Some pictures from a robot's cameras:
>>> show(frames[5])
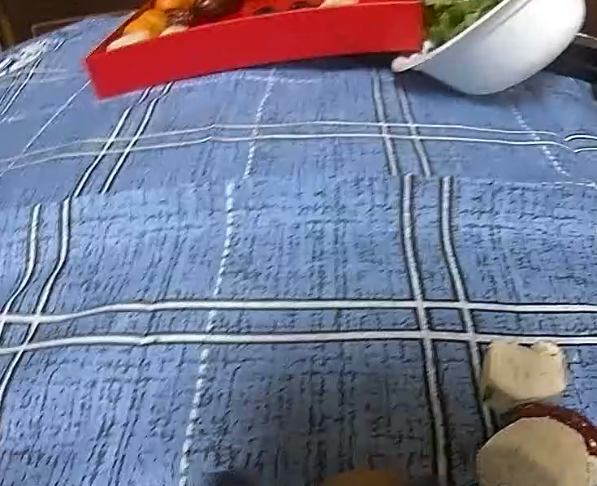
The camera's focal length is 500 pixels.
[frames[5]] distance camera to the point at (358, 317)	15.9 cm.
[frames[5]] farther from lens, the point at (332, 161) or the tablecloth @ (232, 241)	The point at (332, 161).
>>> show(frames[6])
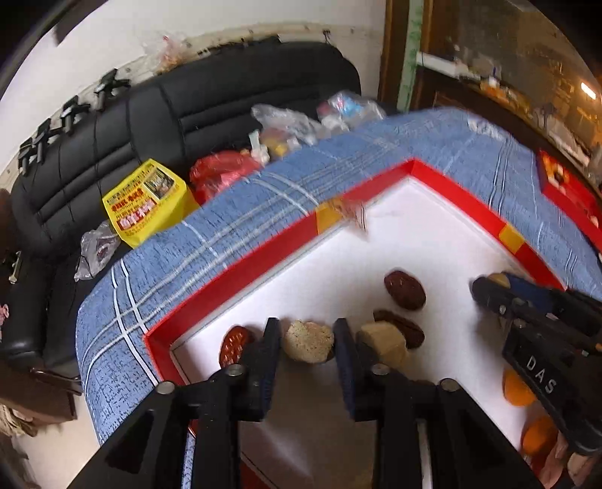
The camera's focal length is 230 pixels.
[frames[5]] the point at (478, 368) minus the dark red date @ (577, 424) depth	3.2 cm.
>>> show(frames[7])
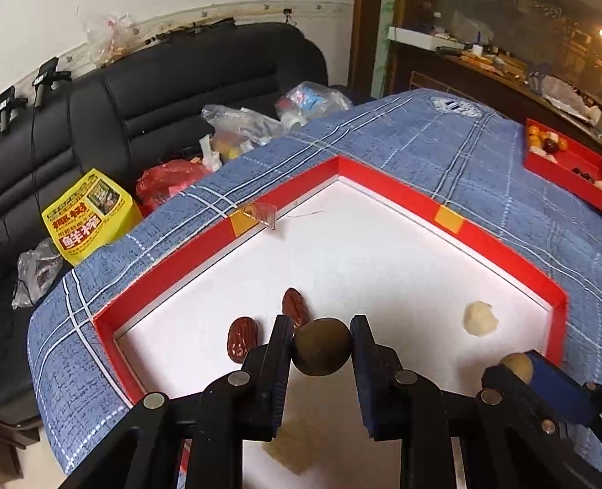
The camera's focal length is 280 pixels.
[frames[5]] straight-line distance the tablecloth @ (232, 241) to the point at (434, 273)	7.7 cm.
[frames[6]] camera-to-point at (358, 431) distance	9.5 cm.
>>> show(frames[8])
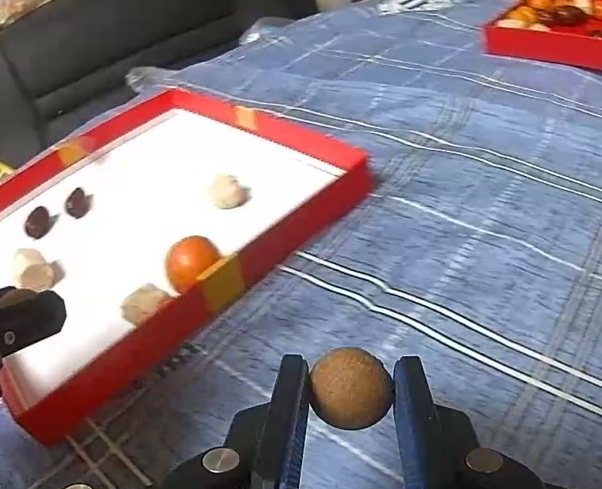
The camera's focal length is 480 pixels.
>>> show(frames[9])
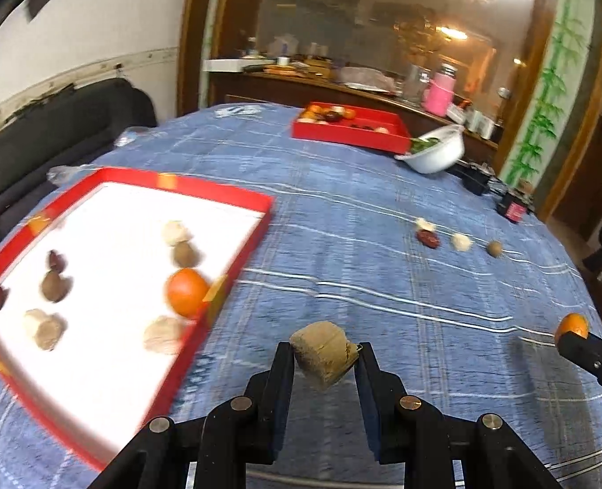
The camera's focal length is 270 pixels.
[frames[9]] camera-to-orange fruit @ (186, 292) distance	16.1 cm.
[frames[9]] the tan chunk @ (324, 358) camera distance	9.9 cm.
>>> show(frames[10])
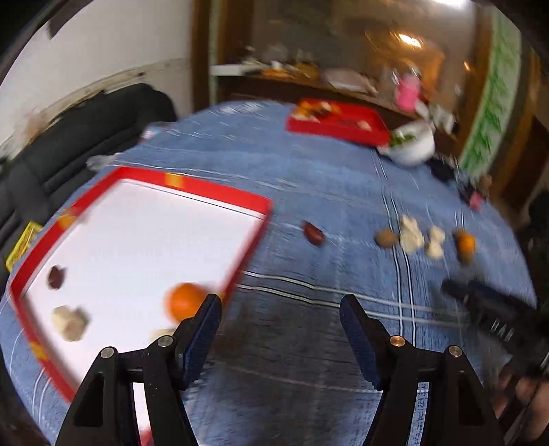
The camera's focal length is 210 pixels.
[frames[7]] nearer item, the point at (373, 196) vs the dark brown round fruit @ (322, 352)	The dark brown round fruit @ (322, 352).
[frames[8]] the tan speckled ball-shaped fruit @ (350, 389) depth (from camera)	10.4 cm.
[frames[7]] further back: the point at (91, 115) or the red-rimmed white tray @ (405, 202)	The point at (91, 115).
